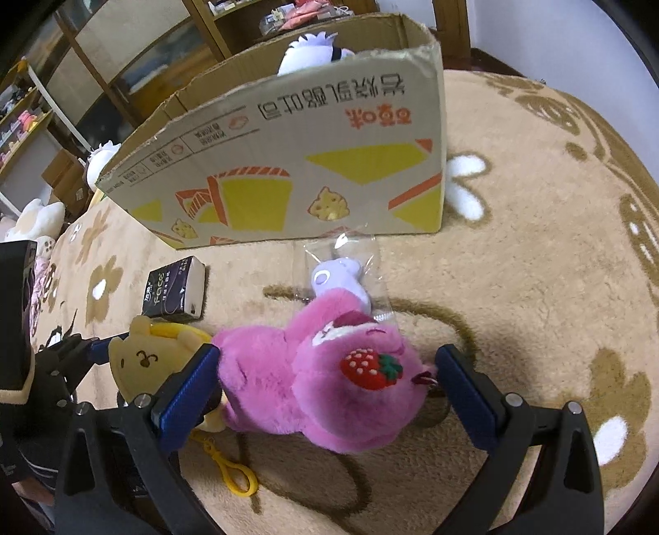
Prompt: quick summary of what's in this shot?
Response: A gripper with blue-padded fingers is around a pink plush toy on a tan floral blanket or rug, with a yellow plush, a small dark box and an open cardboard box nearby.

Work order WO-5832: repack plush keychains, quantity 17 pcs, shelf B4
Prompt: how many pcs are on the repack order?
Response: 17 pcs

Prompt: Report the depth value at the rug at (536, 268). Answer in centimeters.
Response: About 11.1 centimetres

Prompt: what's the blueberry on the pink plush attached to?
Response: It's not a blueberry, the fruit on the pink plush is a red strawberry.

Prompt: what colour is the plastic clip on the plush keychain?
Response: yellow

